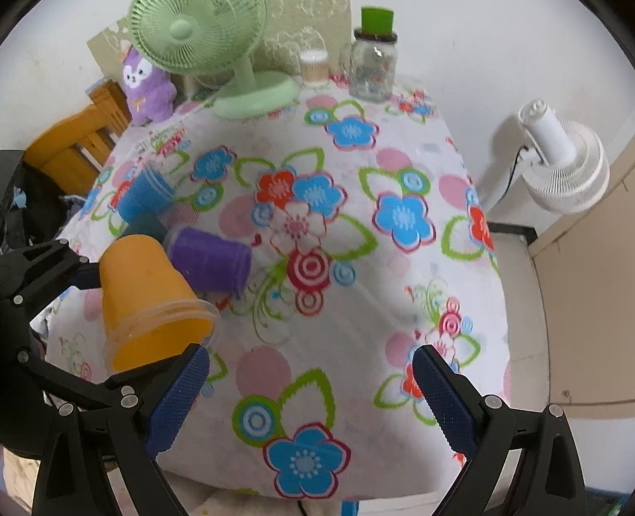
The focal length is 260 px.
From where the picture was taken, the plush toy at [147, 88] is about 14.3 inches away.
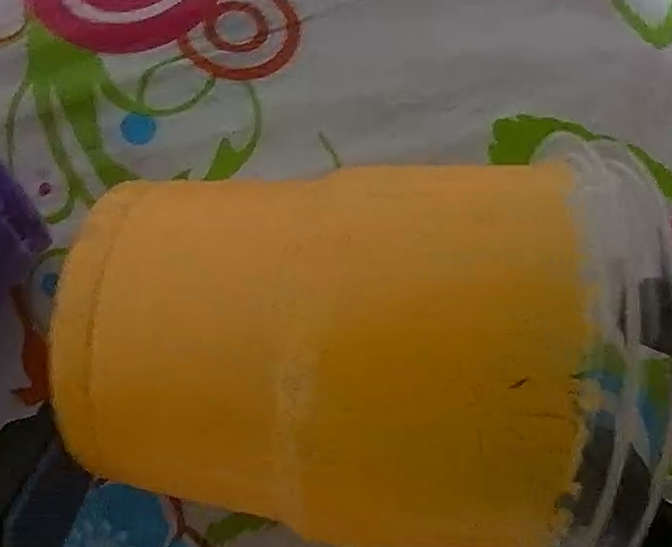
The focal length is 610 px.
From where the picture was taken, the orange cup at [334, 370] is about 2.8 inches away.
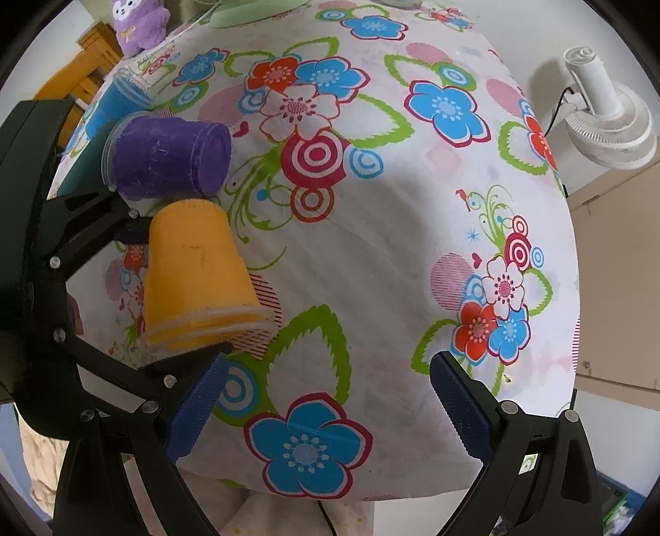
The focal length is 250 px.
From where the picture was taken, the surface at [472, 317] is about 5.9 inches away.
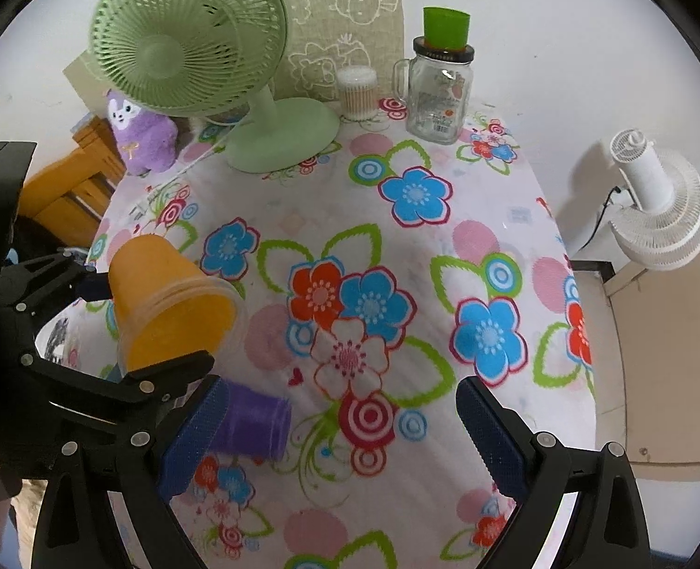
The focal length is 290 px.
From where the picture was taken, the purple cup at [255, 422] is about 7.0 inches away.
